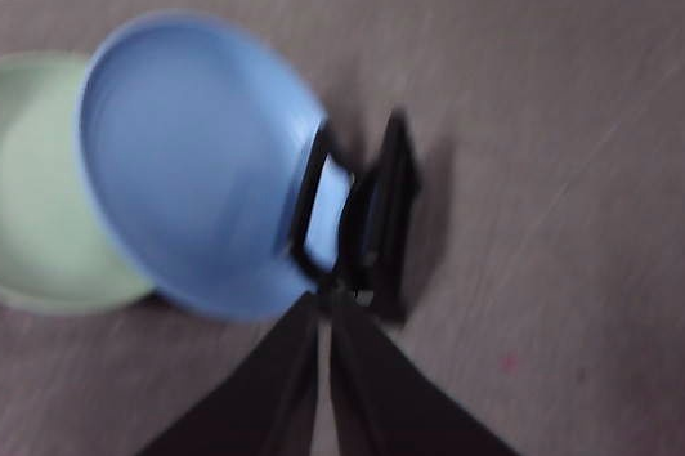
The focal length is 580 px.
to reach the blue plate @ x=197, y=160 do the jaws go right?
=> no
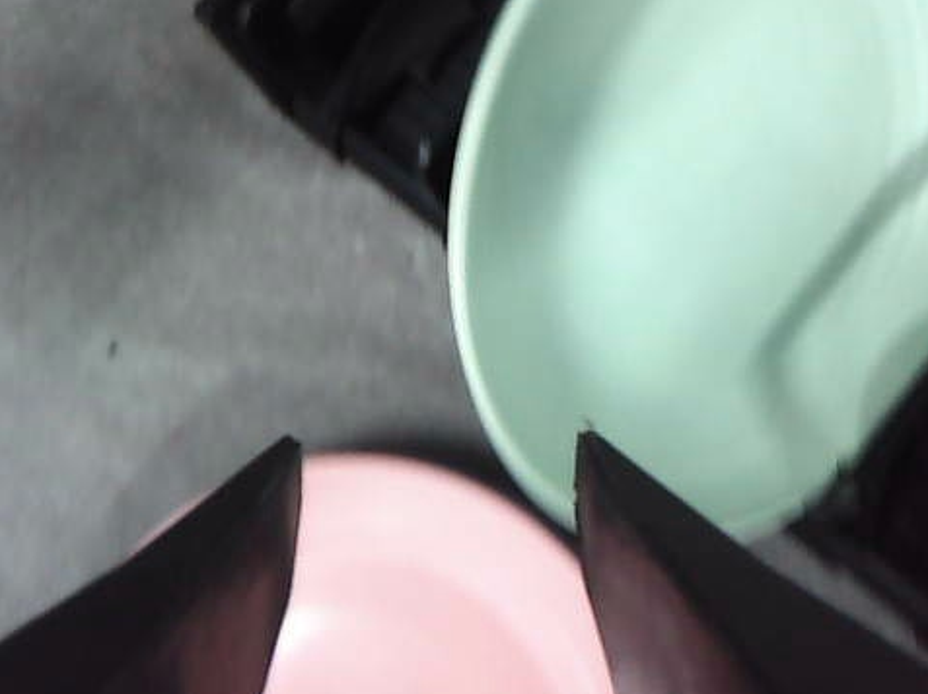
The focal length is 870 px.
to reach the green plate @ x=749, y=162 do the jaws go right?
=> yes
